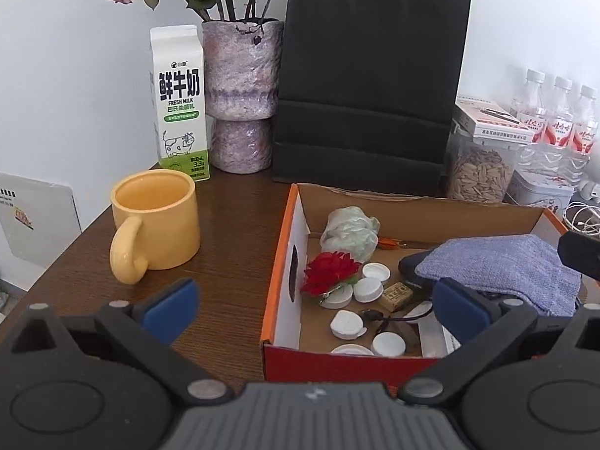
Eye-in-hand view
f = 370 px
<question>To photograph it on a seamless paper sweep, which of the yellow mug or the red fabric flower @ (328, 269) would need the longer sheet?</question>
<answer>the yellow mug</answer>
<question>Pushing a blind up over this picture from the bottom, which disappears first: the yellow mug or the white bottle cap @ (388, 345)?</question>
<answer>the white bottle cap</answer>
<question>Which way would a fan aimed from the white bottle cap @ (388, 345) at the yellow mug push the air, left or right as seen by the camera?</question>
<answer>left</answer>
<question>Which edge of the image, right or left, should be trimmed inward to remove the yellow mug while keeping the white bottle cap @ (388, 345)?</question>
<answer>left</answer>
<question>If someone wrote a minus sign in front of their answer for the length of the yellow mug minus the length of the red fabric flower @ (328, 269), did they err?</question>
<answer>yes</answer>
